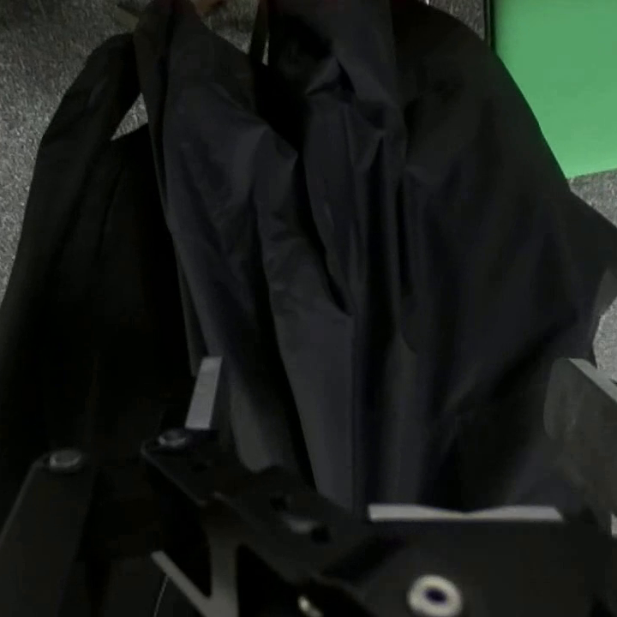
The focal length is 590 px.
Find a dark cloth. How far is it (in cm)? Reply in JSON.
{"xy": [391, 271], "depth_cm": 39.7}
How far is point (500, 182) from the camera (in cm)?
46.8
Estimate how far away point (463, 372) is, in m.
0.380
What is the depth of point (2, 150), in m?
1.396
